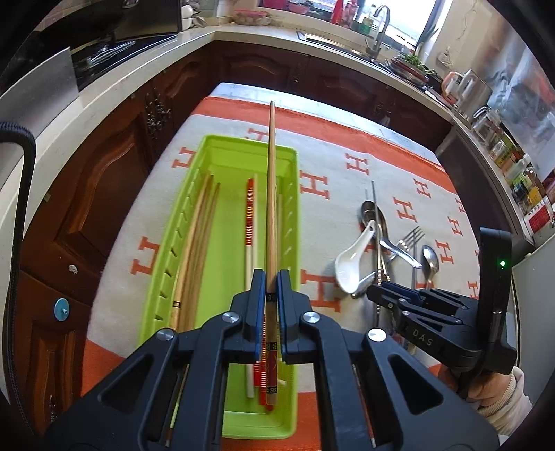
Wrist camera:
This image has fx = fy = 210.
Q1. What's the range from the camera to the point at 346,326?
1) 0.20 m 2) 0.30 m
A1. 1)

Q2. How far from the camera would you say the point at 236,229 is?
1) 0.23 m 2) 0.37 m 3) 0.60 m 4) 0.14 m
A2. 1)

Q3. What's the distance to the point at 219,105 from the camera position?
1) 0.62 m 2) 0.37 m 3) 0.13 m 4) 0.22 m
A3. 2)

